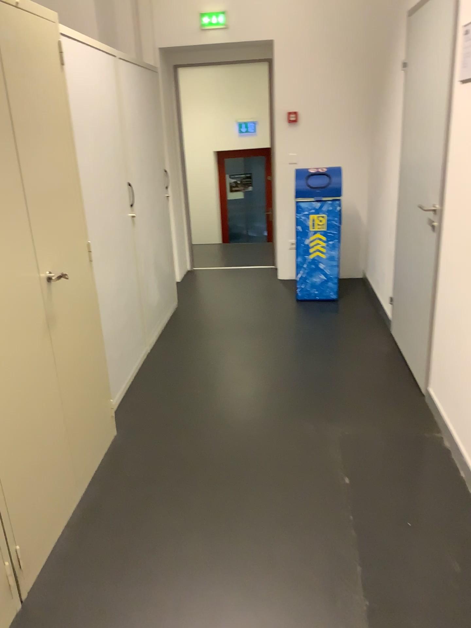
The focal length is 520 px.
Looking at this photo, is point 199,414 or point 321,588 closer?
point 321,588

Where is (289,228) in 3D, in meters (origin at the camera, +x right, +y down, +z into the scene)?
(0.51, -0.73, 4.80)

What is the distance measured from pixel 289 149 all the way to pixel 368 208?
0.90 m

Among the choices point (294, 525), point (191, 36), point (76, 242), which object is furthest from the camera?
point (191, 36)

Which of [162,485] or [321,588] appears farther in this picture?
[162,485]

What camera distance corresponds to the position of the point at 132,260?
3172 mm

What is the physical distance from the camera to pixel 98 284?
2.45 metres

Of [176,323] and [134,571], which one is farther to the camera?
[176,323]

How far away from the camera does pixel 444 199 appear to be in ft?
8.16

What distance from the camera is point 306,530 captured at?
6.43ft

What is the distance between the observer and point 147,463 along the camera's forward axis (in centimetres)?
238

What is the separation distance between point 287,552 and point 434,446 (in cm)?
96

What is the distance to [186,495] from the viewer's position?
217 centimetres

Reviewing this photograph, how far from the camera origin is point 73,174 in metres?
2.09

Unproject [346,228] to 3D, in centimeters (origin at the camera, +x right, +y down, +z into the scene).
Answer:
(106, -75, 497)

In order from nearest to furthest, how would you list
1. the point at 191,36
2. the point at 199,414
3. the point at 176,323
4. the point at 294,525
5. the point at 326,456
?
1. the point at 294,525
2. the point at 326,456
3. the point at 199,414
4. the point at 176,323
5. the point at 191,36

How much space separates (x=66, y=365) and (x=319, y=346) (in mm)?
2000

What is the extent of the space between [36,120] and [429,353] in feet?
7.13

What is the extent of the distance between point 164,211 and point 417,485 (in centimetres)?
292

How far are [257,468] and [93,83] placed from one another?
6.47ft

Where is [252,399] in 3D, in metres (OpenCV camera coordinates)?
(0.10, 0.52, 2.91)

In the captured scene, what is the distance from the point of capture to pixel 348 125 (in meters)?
4.62

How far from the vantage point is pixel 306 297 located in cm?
443
